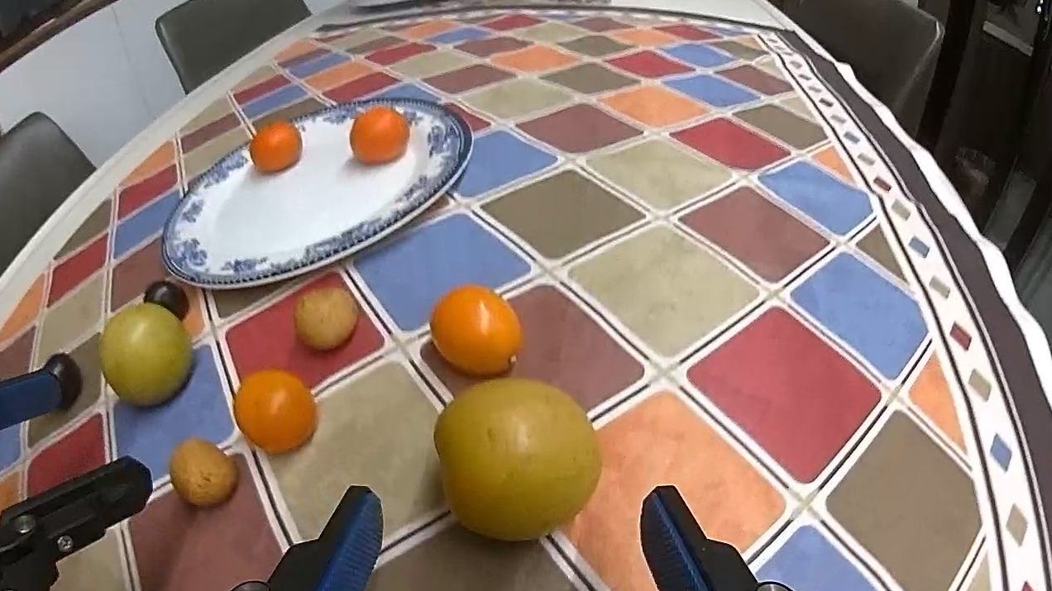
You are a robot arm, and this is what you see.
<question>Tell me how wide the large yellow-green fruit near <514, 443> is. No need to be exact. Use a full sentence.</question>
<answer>Side to side, the width of the large yellow-green fruit near <514, 443> is about 4cm.</answer>
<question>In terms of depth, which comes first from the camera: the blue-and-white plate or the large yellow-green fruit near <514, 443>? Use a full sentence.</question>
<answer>Looking at the blue-and-white plate and the large yellow-green fruit near <514, 443>, what sits nearer the lens is the large yellow-green fruit.</answer>
